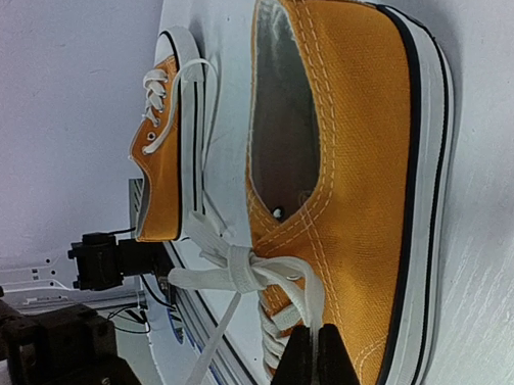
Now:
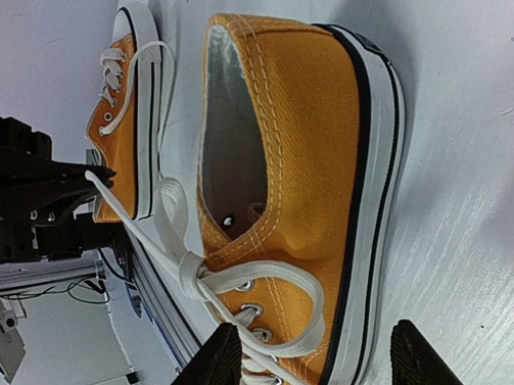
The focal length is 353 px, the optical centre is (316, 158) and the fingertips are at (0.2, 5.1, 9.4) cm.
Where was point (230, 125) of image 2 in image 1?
[279, 107]
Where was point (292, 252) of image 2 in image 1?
[347, 227]
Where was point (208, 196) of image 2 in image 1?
[258, 179]
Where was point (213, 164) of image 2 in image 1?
[262, 149]
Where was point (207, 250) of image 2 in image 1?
[255, 238]
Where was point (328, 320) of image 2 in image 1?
[386, 307]
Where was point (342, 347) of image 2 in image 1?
[402, 340]
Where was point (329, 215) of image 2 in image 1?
[385, 183]
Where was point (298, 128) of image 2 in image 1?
[350, 88]
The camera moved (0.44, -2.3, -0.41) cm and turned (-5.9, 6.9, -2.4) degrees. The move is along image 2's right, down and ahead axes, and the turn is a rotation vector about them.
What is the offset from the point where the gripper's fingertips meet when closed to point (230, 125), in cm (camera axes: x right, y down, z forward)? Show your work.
In image 1: (279, 107)
Lens distortion: small
Corrected for the turn = (279, 107) rotated by (5.9, -6.9, 2.4) degrees = (237, 65)
Disparity in y = 65 - 125 = -60 px
Pixels from centre = 65 - 158 = -93 px
Depth = (focal length · move down - pixels from centre · move ahead) / disparity = (353 · (-2.3) - (-93) · (-0.41)) / (-60) = (-811.9 - 38.13) / (-60) = -850.03 / (-60) = 14.2 cm
Right of the camera = (x - centre x) · depth / focal length = (230 - 316) · 14.2 / 353 = -3.5 cm
Down from the camera = (y - centre y) · depth / focal length = (125 - 158) · 14.2 / 353 = -1.3 cm
From the fingertips = (right, down, depth) - fingertips = (-3.5, -1.3, 14.2) - (0.2, 5.1, 9.4) = (-3.7, -6.4, 4.8) cm
Between the fingers? no
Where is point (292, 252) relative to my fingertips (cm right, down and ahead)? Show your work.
In image 1: (347, 227)
Lens distortion: small
Corrected for the turn = (347, 227) rotated by (5.9, -6.9, 2.4) degrees = (302, 190)
Disparity in y = 190 - 252 = -62 px
Pixels from centre = 190 - 158 = 32 px
Depth = (focal length · move down - pixels from centre · move ahead) / disparity = (353 · (-2.3) - 32 · (-0.41)) / (-62) = (-811.9 - (-13.12)) / (-62) = -798.78 / (-62) = 12.9 cm
Right of the camera = (x - centre x) · depth / focal length = (292 - 316) · 12.9 / 353 = -0.9 cm
Down from the camera = (y - centre y) · depth / focal length = (252 - 158) · 12.9 / 353 = 3.4 cm
From the fingertips = (right, down, depth) - fingertips = (-0.9, 3.4, 12.9) - (0.2, 5.1, 9.4) = (-1.1, -1.7, 3.5) cm
Between the fingers? no
